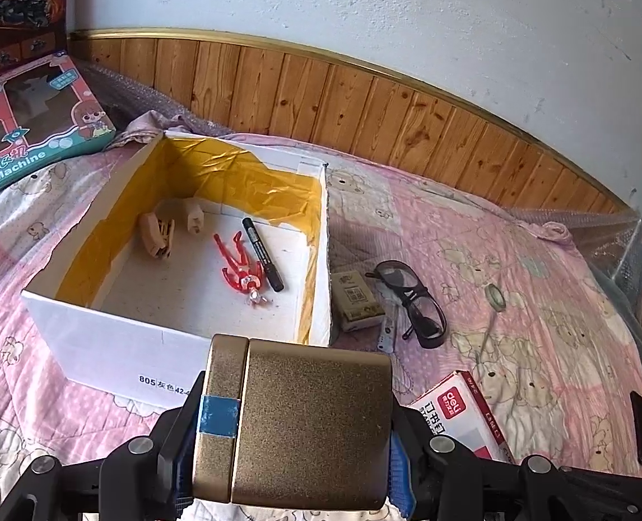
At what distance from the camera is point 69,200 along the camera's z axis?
42.1 centimetres

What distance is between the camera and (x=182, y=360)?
0.698 feet

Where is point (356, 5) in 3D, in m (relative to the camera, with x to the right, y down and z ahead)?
(0.081, -0.506, 0.542)

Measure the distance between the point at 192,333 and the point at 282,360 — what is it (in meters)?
0.280

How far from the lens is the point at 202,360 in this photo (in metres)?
0.211

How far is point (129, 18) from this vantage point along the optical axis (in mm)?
521

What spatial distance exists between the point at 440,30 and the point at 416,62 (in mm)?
94

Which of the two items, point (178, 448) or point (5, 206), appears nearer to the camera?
point (178, 448)

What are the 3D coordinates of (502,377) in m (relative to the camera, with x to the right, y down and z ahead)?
(0.251, 0.152, 0.402)

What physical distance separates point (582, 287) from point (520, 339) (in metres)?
0.425

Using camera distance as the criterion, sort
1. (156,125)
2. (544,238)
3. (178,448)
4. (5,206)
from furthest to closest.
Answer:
(544,238) → (156,125) → (5,206) → (178,448)

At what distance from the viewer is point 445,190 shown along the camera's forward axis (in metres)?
0.783

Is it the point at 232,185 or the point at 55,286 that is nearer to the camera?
the point at 55,286

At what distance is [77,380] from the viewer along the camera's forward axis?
246 millimetres

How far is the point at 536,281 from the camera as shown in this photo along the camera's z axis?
0.632m

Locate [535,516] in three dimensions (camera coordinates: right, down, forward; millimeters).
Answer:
(48, 53, 47)

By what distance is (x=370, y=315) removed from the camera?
1.288ft

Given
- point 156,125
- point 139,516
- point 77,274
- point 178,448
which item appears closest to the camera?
point 139,516

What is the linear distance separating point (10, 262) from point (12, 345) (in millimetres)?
139

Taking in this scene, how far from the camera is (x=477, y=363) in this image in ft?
1.354

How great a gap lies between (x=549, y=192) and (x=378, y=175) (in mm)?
502

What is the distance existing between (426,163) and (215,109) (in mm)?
489

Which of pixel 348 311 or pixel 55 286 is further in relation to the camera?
pixel 348 311
